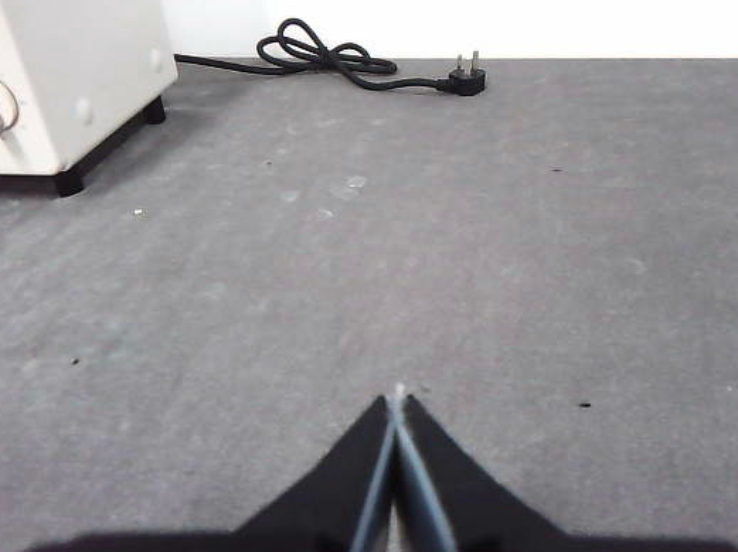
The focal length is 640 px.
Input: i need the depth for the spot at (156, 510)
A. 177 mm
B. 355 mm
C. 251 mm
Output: C
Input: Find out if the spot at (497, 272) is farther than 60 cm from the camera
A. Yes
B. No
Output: B
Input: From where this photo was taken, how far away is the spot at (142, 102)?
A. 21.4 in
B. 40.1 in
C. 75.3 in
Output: A
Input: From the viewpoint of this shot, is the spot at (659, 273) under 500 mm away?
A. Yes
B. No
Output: A
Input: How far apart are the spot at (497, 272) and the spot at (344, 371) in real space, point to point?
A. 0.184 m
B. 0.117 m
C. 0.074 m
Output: B
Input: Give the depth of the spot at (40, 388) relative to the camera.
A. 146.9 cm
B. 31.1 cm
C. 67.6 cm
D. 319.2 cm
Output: B
